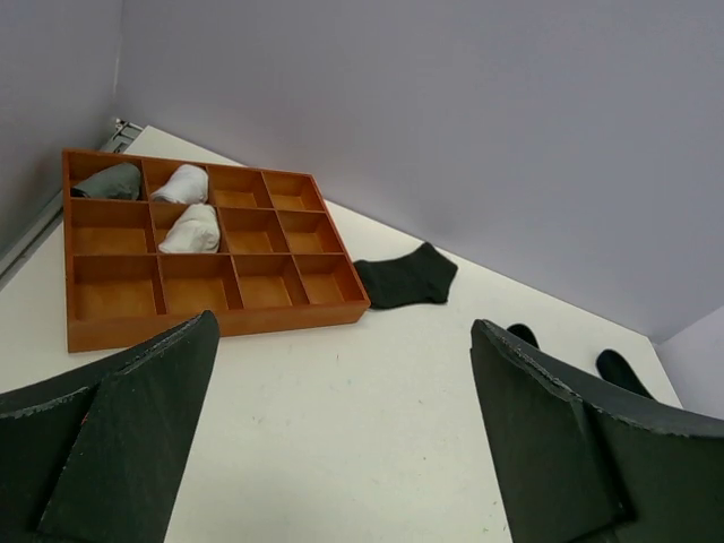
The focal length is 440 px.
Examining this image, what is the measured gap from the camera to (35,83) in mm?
462

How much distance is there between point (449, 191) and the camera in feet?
2.502

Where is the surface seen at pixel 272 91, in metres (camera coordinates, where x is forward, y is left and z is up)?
(0.663, 0.133, 0.276)

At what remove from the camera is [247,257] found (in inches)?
22.43

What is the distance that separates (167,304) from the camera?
1.555 feet

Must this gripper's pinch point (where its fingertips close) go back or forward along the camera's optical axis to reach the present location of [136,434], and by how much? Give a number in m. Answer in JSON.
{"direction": "back", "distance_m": 0.053}

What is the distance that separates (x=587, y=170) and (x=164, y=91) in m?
0.680

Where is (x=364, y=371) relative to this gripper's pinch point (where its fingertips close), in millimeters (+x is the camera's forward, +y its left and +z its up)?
(434, -12, -110)

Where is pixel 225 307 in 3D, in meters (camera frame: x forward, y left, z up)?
(0.551, 0.167, -0.041)

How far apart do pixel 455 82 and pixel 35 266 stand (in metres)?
0.579

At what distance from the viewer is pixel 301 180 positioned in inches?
28.68

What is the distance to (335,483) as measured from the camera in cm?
47.1

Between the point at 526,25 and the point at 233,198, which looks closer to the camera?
the point at 526,25

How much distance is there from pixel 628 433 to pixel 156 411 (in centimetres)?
9.7

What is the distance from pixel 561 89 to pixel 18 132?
2.223ft

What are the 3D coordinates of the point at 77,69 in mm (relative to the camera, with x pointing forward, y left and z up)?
(537, 347, 251)

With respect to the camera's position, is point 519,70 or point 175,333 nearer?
point 175,333

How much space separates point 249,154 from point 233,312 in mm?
347

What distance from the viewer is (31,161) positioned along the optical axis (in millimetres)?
505

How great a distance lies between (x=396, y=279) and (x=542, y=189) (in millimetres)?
292

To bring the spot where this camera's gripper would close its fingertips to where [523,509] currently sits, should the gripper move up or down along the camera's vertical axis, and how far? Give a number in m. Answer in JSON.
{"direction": "down", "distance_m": 0.037}

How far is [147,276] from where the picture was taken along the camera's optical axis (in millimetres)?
519

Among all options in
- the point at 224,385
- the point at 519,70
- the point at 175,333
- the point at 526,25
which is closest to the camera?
the point at 175,333

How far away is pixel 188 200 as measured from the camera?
580 mm

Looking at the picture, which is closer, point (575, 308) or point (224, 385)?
point (224, 385)

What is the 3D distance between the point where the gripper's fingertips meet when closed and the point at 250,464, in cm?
36.0

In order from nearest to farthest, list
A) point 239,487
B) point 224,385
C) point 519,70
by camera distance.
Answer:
point 239,487, point 224,385, point 519,70
